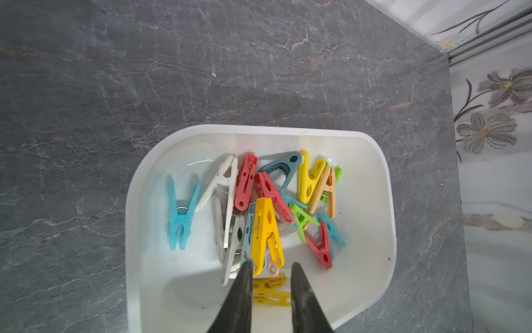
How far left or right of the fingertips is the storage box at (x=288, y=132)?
Right: 0.015 meters
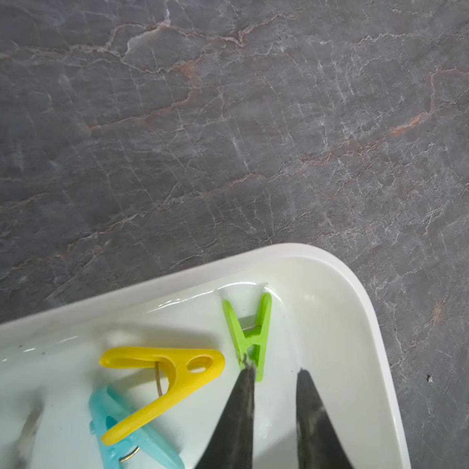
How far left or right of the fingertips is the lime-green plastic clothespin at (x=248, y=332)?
Left: 0.014 meters
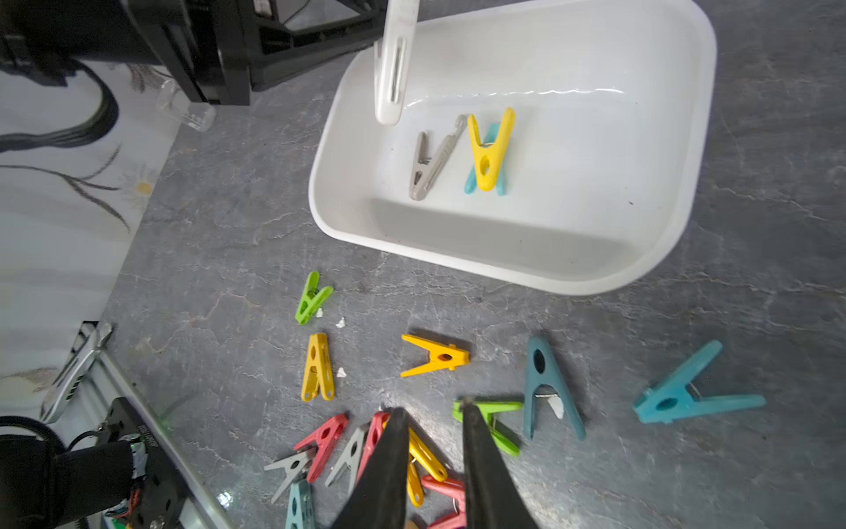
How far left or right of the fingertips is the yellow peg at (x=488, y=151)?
Right: 0.042 meters
